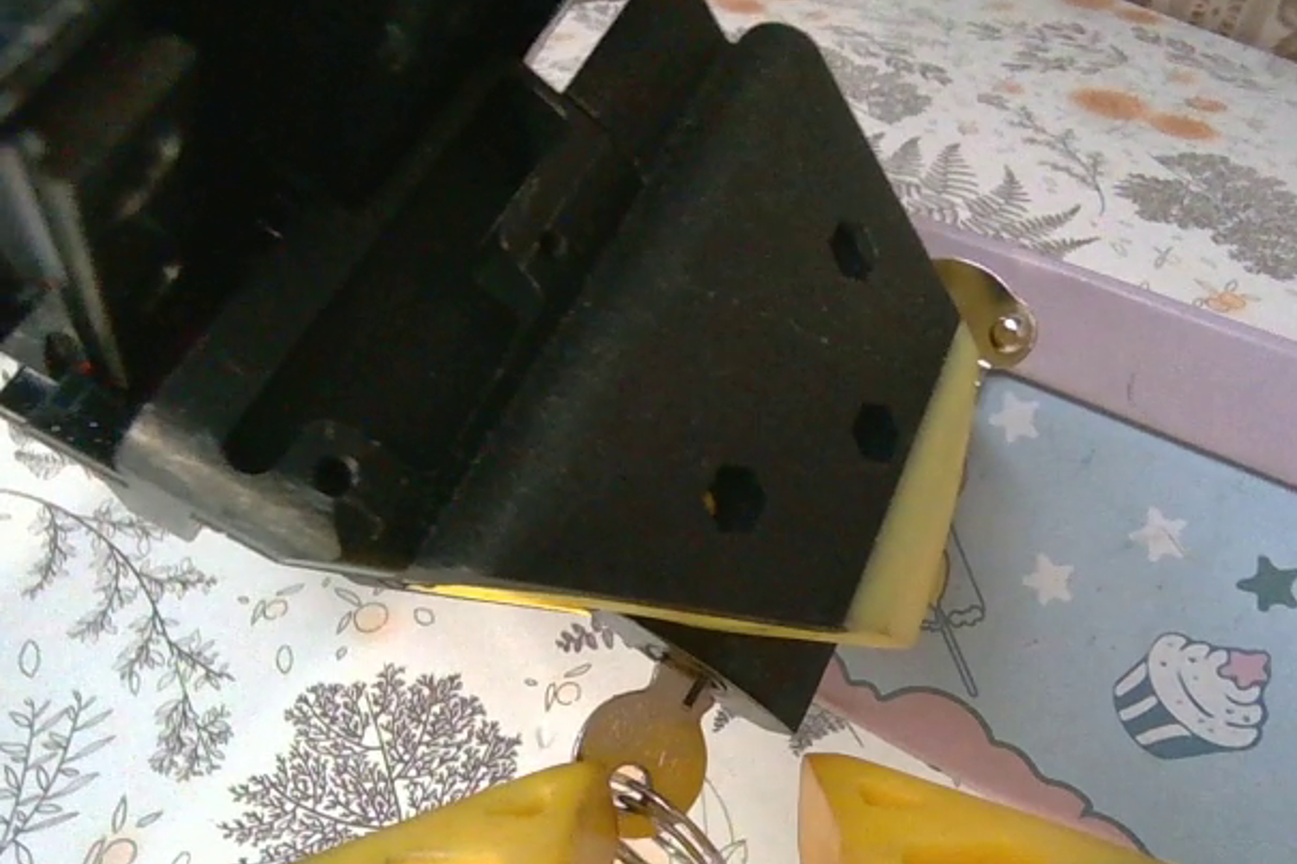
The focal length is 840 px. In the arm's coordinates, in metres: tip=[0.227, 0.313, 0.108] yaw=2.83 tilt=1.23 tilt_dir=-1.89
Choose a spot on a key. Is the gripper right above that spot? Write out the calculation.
Key: at (646, 727)
Going straight down, the gripper lands at: (702, 798)
Gap right in the image ~ -0.006 m
Gap up in the image ~ 0.006 m
Image right, in the arm's axes = (cos(yaw), sin(yaw)) = (cos(2.83), sin(2.83)) = (-0.952, 0.307)
Image up, in the arm's axes = (-sin(yaw), cos(yaw)) = (-0.307, -0.952)
Move = gap right * image right + gap up * image up = -0.006 * (-0.952, 0.307) + 0.006 * (-0.307, -0.952) = (0.004, -0.008) m
Target = tip + move = (0.227, 0.313) + (0.004, -0.008) = (0.231, 0.305) m
Distance to move = sqrt(0.004**2 + (-0.008)**2) = 0.009 m
Lined up (within 0.02 m)? 0.009 < 0.02, so yes
